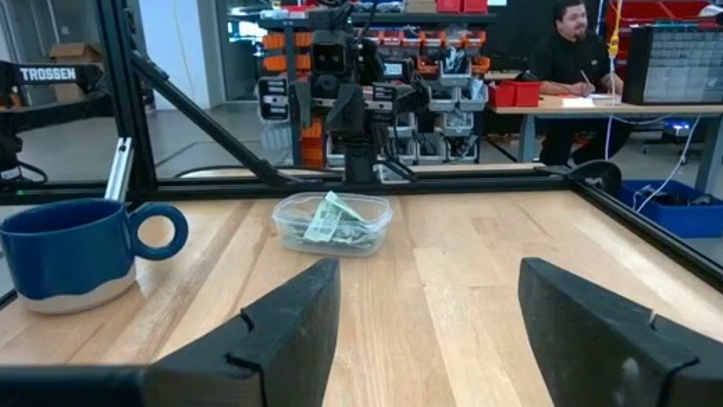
Q: Seen from the camera, which is farther off, the point at (21, 10) or the point at (196, 110)?
A: That's the point at (21, 10).
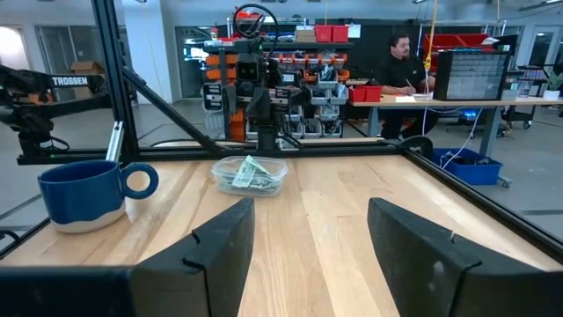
Q: Seen from the camera, which is farther off, the point at (469, 202) or the point at (301, 228)?
A: That's the point at (469, 202).
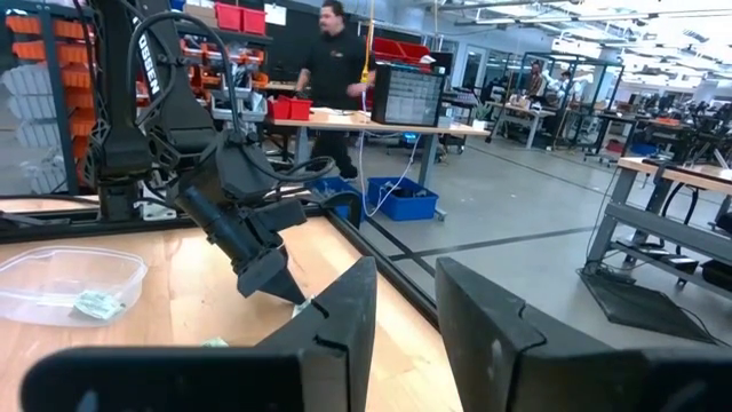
Q: Seen from the camera, which is farther off, the point at (383, 18) or the point at (68, 388)?
A: That's the point at (383, 18).
